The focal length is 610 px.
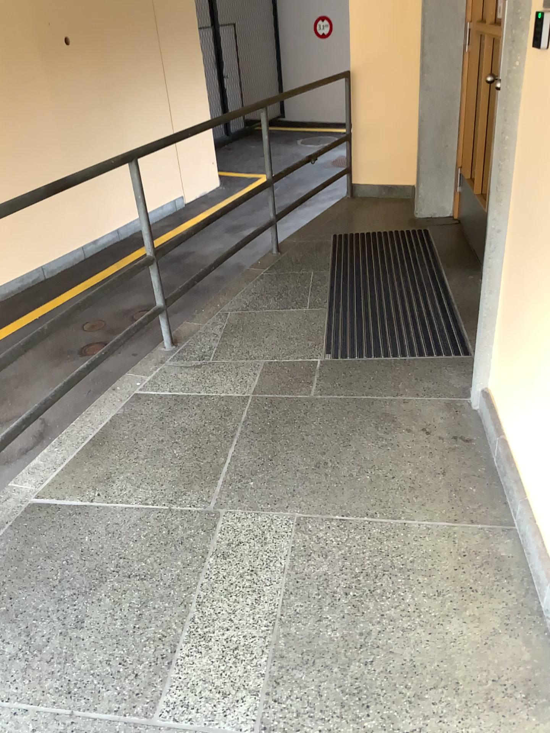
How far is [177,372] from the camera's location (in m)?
2.82

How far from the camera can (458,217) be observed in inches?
168

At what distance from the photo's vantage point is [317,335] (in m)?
2.99

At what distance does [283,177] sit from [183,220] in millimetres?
1252

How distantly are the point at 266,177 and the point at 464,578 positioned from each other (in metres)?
2.79

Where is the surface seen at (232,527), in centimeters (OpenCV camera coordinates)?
(-13, 53, 192)

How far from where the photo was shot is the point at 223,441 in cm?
232

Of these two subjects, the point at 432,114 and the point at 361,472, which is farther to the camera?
the point at 432,114

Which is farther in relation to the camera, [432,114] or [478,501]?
[432,114]

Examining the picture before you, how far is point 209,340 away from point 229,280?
733mm

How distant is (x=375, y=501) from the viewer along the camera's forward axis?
196 cm

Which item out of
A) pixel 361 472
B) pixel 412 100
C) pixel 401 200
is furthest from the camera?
pixel 401 200

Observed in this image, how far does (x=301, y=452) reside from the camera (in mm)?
2215

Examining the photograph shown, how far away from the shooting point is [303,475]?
2.11 m

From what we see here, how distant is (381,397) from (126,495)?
3.49 feet

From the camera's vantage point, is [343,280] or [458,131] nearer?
[343,280]

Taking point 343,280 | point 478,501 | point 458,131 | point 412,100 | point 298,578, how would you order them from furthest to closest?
1. point 412,100
2. point 458,131
3. point 343,280
4. point 478,501
5. point 298,578

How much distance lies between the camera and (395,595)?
1637mm

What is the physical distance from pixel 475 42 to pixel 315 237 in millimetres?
1514

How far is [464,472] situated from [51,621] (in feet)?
4.42

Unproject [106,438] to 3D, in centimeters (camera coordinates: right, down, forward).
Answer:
(-68, 32, 244)

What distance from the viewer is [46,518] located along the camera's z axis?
2033mm

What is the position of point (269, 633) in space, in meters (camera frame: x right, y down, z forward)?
(-0.01, 0.71, 1.57)
